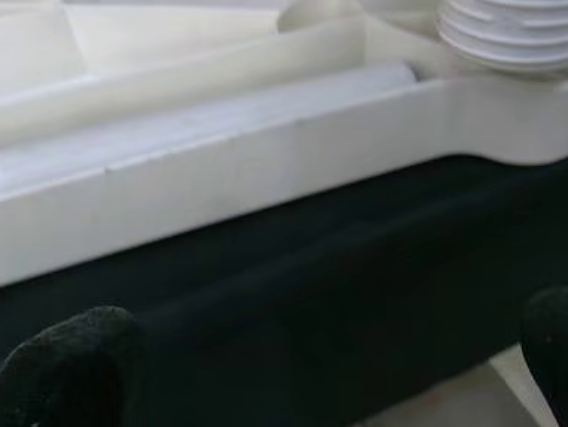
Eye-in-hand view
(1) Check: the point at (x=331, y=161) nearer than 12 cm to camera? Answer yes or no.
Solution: No
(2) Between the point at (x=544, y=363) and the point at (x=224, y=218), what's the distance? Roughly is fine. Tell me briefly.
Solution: Around 14 cm.
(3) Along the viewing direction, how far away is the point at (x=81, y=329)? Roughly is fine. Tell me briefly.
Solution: About 8 cm from the camera.
